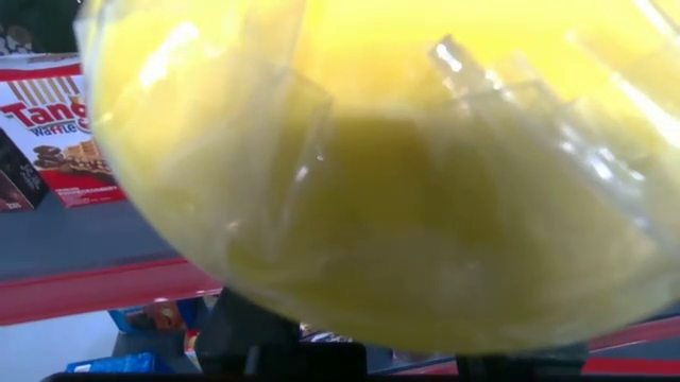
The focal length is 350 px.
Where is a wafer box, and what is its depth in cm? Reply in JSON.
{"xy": [44, 113], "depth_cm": 26.6}
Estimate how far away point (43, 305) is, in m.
0.293
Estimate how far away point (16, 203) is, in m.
0.323
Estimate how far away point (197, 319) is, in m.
0.601
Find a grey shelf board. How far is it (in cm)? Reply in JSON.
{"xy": [60, 240], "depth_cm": 30.6}
